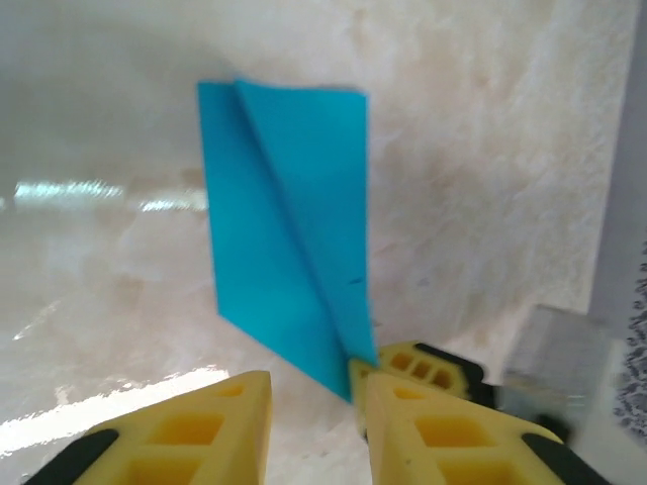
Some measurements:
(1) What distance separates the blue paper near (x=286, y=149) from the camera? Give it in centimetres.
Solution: 18.1 centimetres
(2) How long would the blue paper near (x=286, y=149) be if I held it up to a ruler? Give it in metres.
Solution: 0.134 metres
